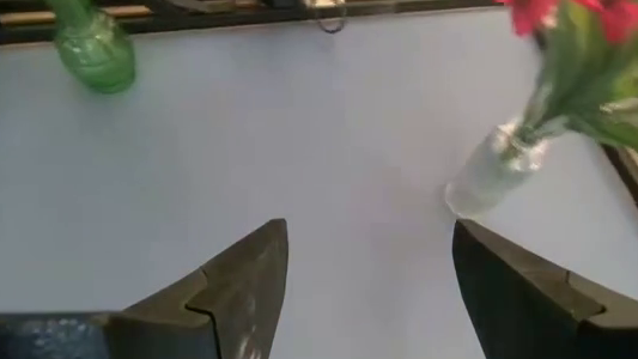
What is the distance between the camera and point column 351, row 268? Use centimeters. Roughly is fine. 39
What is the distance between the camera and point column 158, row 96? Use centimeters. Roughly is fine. 46
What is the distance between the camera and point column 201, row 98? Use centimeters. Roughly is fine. 47
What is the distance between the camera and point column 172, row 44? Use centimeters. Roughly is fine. 50
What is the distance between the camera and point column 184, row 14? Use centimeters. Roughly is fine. 50
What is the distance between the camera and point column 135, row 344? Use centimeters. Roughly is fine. 4
